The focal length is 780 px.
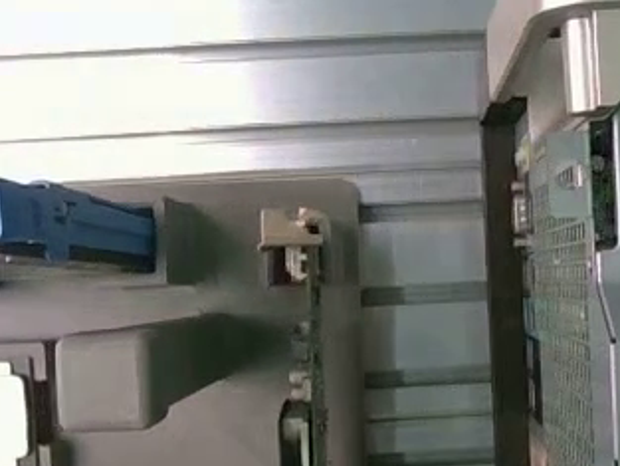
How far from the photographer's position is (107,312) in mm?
380

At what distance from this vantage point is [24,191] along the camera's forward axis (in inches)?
9.04

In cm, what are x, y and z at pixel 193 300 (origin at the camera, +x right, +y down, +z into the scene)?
(-5.4, 3.2, 37.6)

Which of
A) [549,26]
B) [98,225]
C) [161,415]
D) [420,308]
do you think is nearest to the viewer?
[549,26]

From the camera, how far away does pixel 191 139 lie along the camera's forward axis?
389 mm

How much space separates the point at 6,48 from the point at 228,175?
12.2 centimetres

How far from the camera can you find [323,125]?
0.38m

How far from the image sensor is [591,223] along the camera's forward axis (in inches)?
8.47

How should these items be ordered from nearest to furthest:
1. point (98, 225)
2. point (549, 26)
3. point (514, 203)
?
point (549, 26) → point (98, 225) → point (514, 203)

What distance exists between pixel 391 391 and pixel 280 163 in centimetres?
12.1

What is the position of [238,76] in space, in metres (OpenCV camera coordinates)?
(-0.032, -0.073, 0.387)

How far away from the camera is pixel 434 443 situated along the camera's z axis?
1.198 feet

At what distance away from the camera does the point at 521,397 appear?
1.126 ft

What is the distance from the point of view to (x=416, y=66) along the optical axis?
0.38 metres

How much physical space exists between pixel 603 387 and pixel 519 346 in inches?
5.64

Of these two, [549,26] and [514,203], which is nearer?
[549,26]

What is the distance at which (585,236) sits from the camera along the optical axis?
222 millimetres

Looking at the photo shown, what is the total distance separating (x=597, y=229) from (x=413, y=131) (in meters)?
0.17

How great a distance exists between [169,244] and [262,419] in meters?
0.10

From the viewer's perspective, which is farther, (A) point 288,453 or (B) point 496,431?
(B) point 496,431

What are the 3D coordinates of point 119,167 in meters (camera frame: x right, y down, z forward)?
(-0.089, -0.030, 0.393)

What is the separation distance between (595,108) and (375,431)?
0.700 feet
